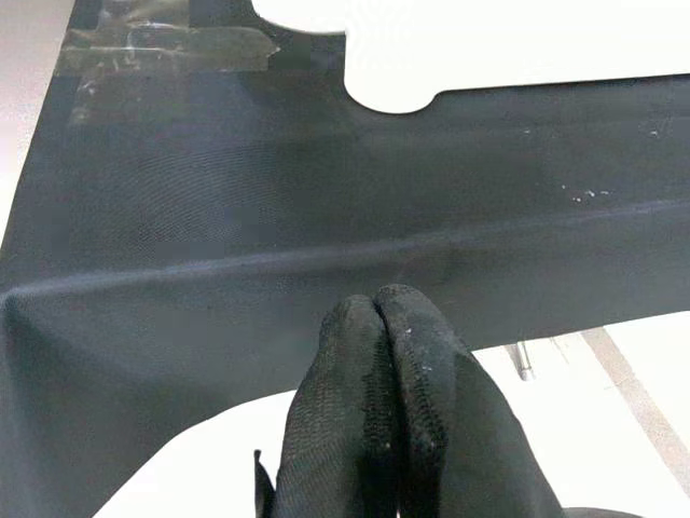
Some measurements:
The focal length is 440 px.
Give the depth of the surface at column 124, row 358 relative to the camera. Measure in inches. 7.9 in or so.
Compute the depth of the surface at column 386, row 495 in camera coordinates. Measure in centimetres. 6.0 cm.
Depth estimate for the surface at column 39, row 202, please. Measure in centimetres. Its depth is about 19.1 cm.
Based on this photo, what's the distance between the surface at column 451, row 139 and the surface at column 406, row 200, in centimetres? It comes to 5.5 cm.
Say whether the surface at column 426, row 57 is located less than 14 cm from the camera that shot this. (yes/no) no
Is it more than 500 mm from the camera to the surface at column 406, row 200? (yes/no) no
